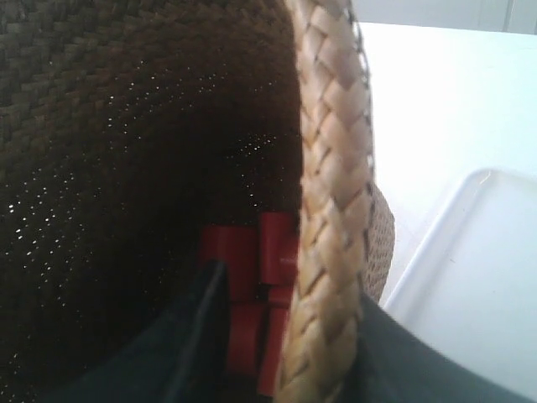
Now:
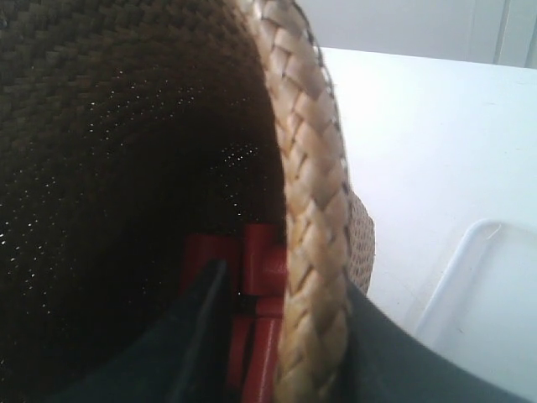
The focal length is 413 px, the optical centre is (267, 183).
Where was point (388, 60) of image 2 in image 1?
[395, 36]
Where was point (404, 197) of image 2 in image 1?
[406, 157]
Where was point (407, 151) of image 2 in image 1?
[410, 117]
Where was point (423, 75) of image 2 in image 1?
[427, 48]
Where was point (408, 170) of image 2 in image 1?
[410, 133]
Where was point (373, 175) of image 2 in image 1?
[379, 138]
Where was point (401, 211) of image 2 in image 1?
[403, 168]
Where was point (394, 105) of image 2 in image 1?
[400, 76]
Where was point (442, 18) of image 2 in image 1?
out of view
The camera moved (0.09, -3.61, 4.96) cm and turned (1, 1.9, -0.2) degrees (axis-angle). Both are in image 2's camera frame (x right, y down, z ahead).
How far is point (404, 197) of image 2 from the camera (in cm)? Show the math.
Same point in image 1: (406, 157)
Lens distortion: small
Without the rotation = (406, 157) rotated by (-1, -1.9, 0.2) degrees = (391, 165)
Shift in y = 165 - 197 = -32 px
Pixels from centre = 165 - 183 = -18 px
Depth = (focal length · move down - pixels from centre · move ahead) / shift = (413 · (-3.61) - (-18) · 4.96) / (-32) = (-1490.93 - (-89.28)) / (-32) = -1401.65 / (-32) = 43.8 cm
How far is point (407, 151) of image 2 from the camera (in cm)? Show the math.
Same point in image 1: (410, 117)
Lens distortion: small
Without the rotation = (410, 117) rotated by (-1, -1.9, 0.2) degrees = (395, 126)
Shift in y = 126 - 151 = -25 px
Pixels from centre = 126 - 183 = -57 px
Depth = (focal length · move down - pixels from centre · move ahead) / shift = (413 · (-3.61) - (-57) · 4.96) / (-25) = (-1490.93 - (-282.72)) / (-25) = -1208.21 / (-25) = 48.3 cm
